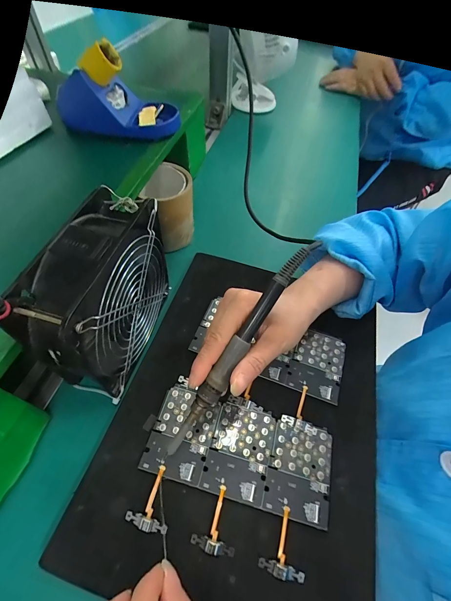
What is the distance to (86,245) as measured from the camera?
216mm

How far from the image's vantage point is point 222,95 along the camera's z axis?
61.7 cm

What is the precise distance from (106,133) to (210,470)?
421 mm

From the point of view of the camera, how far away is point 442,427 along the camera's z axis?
0.736ft

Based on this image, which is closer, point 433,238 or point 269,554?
point 269,554

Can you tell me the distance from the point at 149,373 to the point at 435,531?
0.27 meters

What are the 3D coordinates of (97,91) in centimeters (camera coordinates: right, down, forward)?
(-15.5, -25.2, 34.6)

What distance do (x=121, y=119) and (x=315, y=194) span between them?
0.89 metres

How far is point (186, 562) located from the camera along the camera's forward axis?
22.2 centimetres

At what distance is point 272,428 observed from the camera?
0.28 meters

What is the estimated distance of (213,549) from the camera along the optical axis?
22.6cm

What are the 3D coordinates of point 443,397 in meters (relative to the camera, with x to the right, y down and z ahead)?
(0.177, 0.078, 0.232)

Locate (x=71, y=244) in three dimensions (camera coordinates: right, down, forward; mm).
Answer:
(-116, -43, 217)

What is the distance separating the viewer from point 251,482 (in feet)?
0.83

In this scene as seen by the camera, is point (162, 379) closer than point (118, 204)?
No

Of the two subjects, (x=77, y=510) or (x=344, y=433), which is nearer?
(x=77, y=510)

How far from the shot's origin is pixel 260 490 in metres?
0.25

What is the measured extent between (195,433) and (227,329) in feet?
0.38

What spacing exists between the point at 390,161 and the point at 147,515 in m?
0.93

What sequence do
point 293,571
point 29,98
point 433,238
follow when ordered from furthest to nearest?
1. point 29,98
2. point 433,238
3. point 293,571

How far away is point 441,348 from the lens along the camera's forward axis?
247mm

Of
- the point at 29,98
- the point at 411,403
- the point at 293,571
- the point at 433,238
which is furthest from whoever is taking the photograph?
the point at 29,98

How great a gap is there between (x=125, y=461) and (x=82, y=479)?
3.7cm
